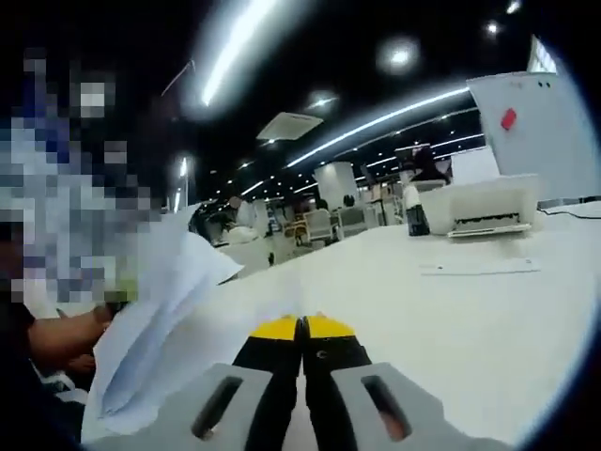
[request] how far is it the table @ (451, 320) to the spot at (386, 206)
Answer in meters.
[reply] 3.83
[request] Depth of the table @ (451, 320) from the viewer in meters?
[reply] 0.16
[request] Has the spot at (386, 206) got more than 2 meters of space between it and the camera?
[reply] yes
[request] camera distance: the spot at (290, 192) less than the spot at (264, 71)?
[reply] no
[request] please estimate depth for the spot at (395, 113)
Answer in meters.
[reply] 3.16
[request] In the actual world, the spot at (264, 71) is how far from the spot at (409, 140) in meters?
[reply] 4.72
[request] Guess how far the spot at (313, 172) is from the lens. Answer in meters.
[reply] 5.43
